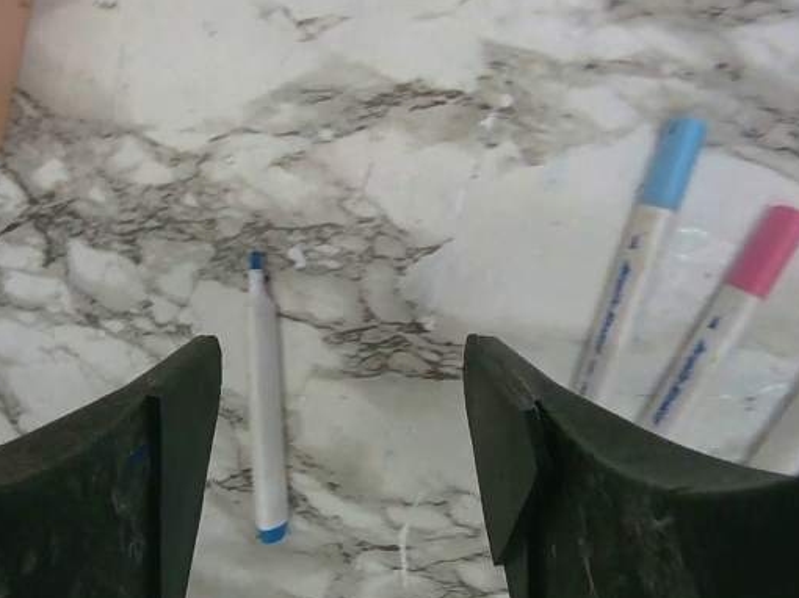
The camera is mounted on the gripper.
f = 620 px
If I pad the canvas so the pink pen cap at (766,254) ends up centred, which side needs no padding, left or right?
left

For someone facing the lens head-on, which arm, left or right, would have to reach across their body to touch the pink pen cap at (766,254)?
right

